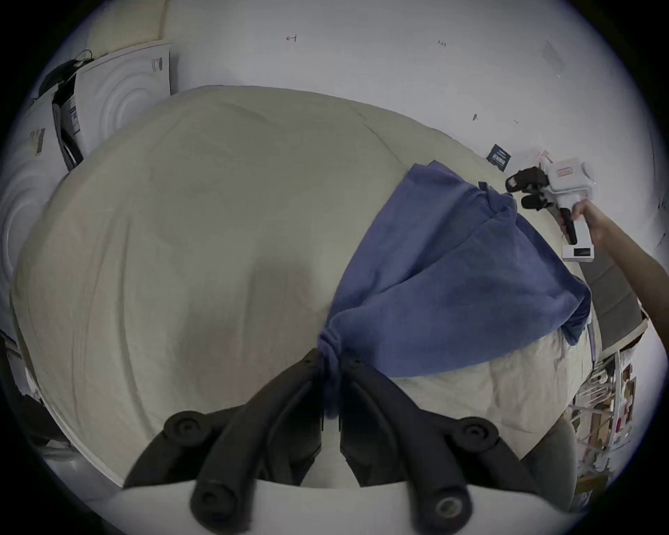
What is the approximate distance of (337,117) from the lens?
0.395 meters

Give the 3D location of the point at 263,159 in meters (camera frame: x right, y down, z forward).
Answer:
(-0.092, -0.140, 0.219)

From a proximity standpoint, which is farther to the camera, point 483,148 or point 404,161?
point 483,148

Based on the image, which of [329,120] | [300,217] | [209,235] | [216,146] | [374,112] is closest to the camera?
[209,235]

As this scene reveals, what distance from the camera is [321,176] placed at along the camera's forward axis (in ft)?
0.726

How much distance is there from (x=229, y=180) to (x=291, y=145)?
12.1 cm

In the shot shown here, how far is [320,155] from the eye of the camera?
0.827 feet

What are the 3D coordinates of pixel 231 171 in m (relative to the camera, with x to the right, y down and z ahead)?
(-0.122, -0.115, 0.195)

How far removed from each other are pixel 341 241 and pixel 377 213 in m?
0.065

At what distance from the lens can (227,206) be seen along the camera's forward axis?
167mm

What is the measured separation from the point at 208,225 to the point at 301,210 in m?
0.089

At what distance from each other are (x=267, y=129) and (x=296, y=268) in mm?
284

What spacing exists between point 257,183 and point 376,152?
224mm

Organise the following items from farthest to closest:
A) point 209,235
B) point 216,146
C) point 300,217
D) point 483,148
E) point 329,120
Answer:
point 483,148 → point 329,120 → point 216,146 → point 300,217 → point 209,235

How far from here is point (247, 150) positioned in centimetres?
22.6

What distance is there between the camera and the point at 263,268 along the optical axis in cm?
14.5

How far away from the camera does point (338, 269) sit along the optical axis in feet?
0.526

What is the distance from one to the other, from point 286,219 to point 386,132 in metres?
0.412

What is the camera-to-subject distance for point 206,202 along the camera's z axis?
0.165m

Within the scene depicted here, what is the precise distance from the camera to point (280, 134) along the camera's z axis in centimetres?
27.0

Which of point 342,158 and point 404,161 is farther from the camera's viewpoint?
point 404,161

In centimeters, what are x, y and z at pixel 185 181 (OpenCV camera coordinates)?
(-17.5, -10.2, 17.3)

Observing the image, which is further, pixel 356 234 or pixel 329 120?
pixel 329 120
